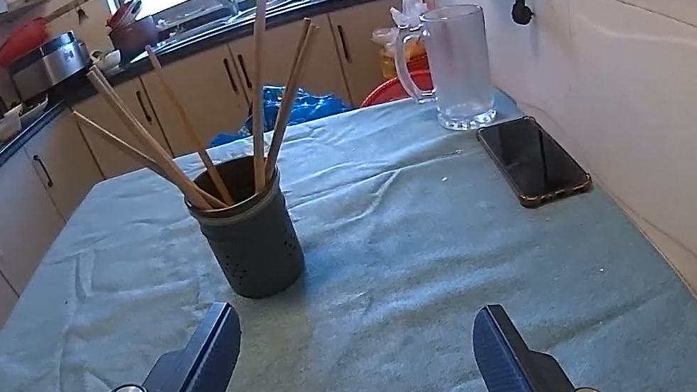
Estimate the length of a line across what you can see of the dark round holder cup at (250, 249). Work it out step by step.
Actual size ≈ 12.2 cm
Edges: (225, 163), (265, 297)
Apparent size = √((265 - 225)² + (297 - 163)²) = 140 px
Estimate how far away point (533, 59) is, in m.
0.724
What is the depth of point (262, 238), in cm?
33.6
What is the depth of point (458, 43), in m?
0.485
